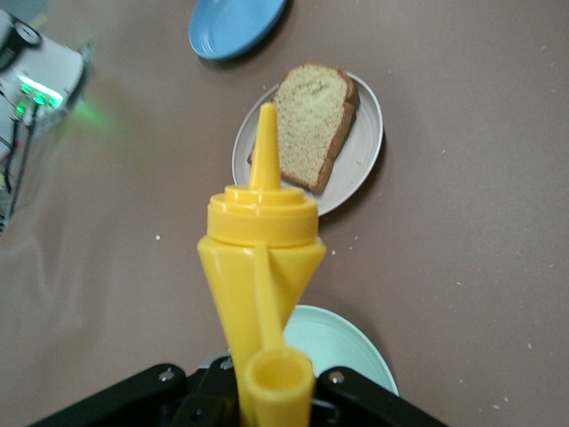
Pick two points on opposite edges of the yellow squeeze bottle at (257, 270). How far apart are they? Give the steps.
True span ≈ 4.0 cm
Edges: (208, 281), (322, 258)
Span in the image = √((322 − 208)² + (281 − 258)²) = 116 px
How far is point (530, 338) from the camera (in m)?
0.274
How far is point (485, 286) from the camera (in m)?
0.299
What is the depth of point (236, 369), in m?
0.108
